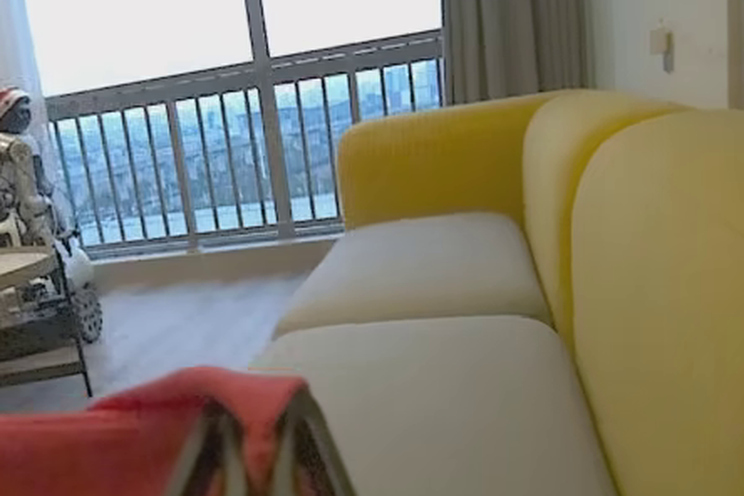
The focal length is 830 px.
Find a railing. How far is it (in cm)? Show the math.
Pixel: (200, 153)
Opposite edges: (240, 66), (269, 234)
Apparent size = sqrt((269 - 240)^2 + (234 - 66)^2) = 170 px
True size ≈ 81.4 cm
Distance = focal length * true size / apparent size = 830 * 81.4 / 170 = 397.4 cm
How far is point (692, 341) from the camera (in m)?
0.649
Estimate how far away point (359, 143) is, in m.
2.800
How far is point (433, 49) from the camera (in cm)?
364.6
